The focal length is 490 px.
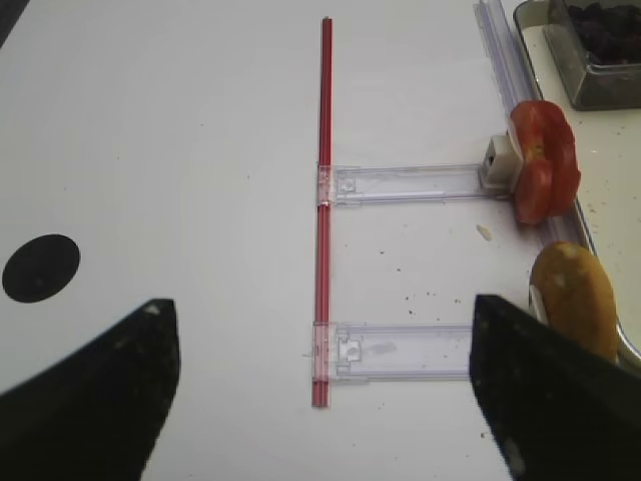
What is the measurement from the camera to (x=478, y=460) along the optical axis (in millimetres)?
284

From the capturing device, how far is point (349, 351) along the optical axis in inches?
12.75

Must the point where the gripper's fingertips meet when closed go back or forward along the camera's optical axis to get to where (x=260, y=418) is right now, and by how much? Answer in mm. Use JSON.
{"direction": "forward", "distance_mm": 185}

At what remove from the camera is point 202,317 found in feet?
1.13

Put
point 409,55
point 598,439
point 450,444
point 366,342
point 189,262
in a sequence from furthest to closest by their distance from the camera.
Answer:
point 409,55
point 189,262
point 366,342
point 450,444
point 598,439

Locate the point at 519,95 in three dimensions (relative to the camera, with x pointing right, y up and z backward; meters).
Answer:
(0.176, 0.109, -0.439)

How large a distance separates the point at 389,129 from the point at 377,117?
1.8cm

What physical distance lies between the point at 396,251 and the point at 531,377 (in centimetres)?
27.1

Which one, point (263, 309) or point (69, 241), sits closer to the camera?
point (263, 309)

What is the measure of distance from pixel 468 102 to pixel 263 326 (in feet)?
0.88

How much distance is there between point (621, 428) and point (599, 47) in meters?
0.42

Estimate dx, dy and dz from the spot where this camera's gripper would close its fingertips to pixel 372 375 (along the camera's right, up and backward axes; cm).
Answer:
(3.1, -7.3, -19.4)

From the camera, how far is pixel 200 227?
0.39 meters

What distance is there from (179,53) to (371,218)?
277mm

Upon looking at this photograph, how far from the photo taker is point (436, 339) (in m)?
0.33

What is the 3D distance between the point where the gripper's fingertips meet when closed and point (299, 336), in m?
0.22

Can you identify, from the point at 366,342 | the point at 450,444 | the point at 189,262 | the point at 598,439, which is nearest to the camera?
the point at 598,439

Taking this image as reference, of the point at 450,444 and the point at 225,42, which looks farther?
the point at 225,42

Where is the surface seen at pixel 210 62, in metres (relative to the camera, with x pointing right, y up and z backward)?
(-0.111, 0.155, -0.494)

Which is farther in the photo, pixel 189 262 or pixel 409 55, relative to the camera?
pixel 409 55

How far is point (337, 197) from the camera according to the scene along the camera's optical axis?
39.4 cm

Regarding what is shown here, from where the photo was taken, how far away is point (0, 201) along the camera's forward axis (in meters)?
0.41

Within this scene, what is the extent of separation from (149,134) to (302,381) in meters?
0.26

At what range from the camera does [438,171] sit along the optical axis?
40.2 cm

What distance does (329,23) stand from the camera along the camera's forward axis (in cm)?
51.1

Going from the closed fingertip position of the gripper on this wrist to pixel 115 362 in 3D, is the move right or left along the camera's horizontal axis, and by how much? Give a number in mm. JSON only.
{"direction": "left", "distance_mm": 38}

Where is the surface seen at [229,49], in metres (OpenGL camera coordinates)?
(-0.094, 0.171, -0.502)
